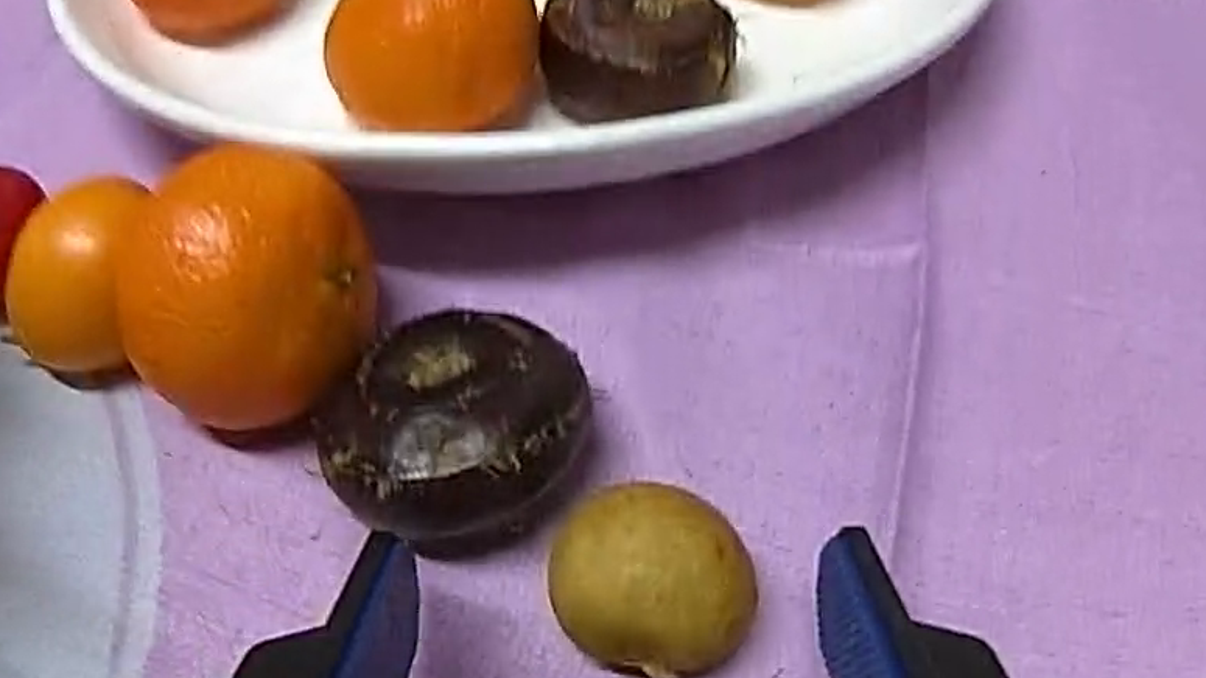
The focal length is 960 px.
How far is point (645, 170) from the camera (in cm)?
16.9
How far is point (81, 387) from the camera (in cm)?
16.4
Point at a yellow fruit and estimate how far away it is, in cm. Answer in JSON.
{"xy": [652, 577], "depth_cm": 12.1}
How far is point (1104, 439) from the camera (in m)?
0.152
